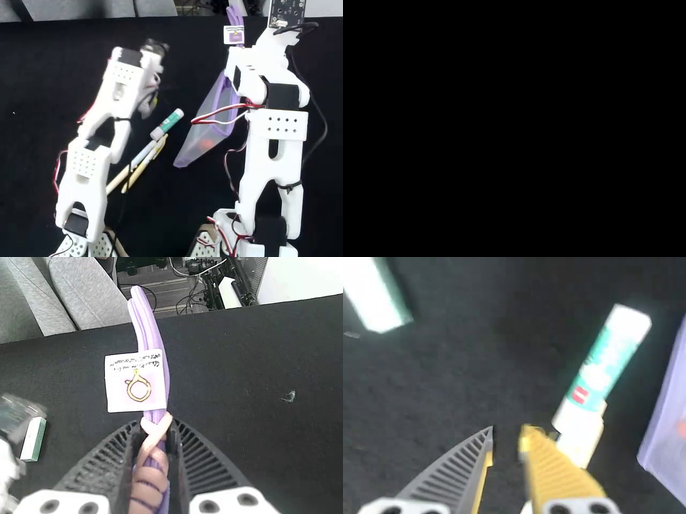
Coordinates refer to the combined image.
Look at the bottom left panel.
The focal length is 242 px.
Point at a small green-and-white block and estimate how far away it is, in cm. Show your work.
Location: (32, 439)
Edge pixels: (28, 461), (39, 417)
Apparent span = sqrt((39 - 28)^2 + (461 - 417)^2) = 45 px
Physical span ≈ 6.1 cm
Distance = focal length * physical span / apparent span = 242 * 6.1 / 45 = 32.8 cm
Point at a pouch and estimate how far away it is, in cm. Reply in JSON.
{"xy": [146, 321], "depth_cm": 13.8}
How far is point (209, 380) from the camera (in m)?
0.358
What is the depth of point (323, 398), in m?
0.326
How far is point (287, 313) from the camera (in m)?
0.391
